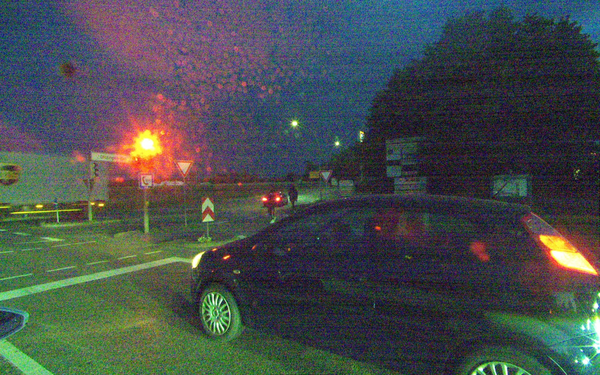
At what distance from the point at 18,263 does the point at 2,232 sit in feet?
29.3

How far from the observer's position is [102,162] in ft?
71.4

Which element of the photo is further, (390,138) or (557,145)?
(390,138)

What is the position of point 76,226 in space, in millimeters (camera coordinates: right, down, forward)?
(-11117, 1573, 15218)

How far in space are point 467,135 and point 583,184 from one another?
21.0 metres

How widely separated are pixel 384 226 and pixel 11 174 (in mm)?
22755

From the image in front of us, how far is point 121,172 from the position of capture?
11530 mm

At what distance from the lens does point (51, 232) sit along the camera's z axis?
12.7m

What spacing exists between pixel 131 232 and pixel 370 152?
2105 centimetres

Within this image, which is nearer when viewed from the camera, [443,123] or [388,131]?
[443,123]

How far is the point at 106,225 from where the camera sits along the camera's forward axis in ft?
50.0

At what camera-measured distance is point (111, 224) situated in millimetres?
15774

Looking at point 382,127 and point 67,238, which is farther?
point 382,127

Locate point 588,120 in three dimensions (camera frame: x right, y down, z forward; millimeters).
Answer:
(15823, -3857, 16853)

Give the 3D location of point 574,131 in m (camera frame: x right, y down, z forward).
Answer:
(16.13, -3.51, 18.05)

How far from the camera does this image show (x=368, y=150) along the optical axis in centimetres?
2600

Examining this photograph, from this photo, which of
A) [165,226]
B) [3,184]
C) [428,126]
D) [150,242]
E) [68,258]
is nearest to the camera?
[68,258]

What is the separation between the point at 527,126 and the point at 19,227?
31.2 metres

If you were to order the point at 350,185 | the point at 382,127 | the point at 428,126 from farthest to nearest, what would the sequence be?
the point at 350,185, the point at 382,127, the point at 428,126

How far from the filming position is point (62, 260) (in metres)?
7.18

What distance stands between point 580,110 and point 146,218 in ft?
82.2

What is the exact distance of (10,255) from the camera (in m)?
7.80

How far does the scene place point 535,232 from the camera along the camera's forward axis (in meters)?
1.95
